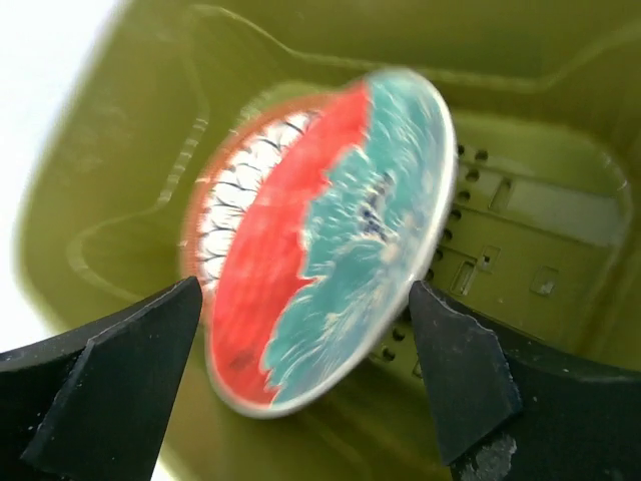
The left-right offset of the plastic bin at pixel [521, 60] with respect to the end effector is 4.7 inches right.
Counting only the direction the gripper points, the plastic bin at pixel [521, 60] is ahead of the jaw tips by 5.5 inches.
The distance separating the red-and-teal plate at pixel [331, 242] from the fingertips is 3.2 inches.
